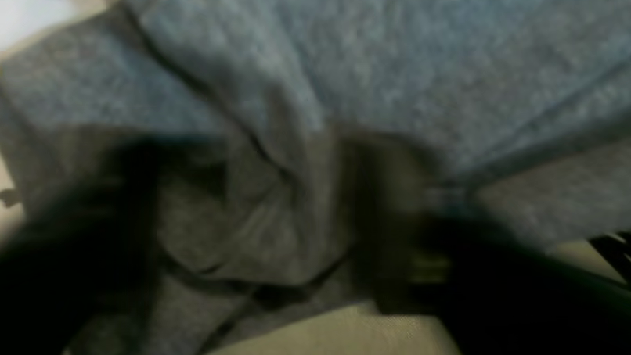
The camera sees the point at (55, 1) at a depth of 103 mm.
The estimated depth of the point at (576, 10) from the camera is 105 mm.
For the point at (59, 125) versus the point at (4, 164), the deeper object is the point at (4, 164).
